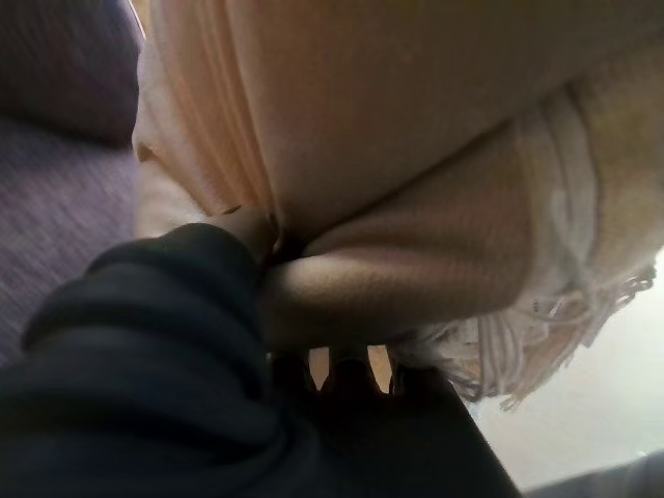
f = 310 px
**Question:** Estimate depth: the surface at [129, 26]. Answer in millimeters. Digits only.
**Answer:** 346

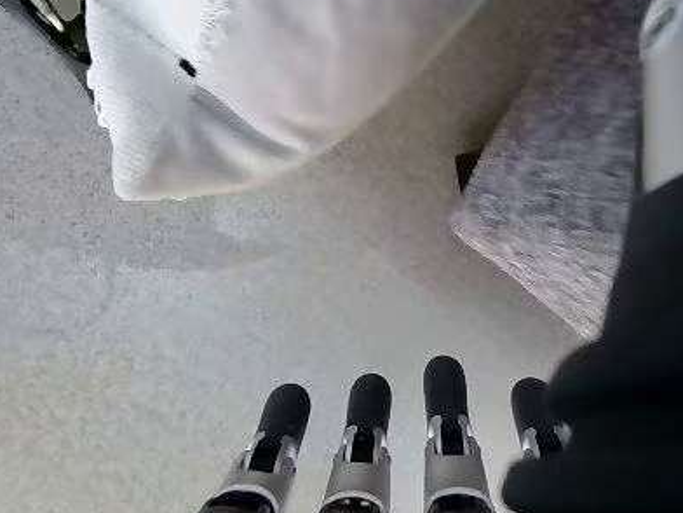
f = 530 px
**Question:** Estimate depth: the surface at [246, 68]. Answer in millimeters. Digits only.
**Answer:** 157

